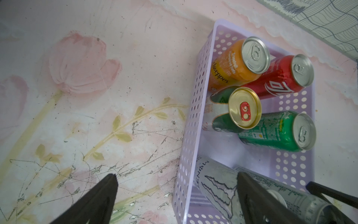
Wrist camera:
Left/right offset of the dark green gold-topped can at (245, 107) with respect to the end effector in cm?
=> 9.3 cm to the right
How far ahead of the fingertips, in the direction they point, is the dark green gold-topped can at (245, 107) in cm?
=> 9.1 cm
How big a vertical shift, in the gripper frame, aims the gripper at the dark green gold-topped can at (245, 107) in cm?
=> 1.3 cm up
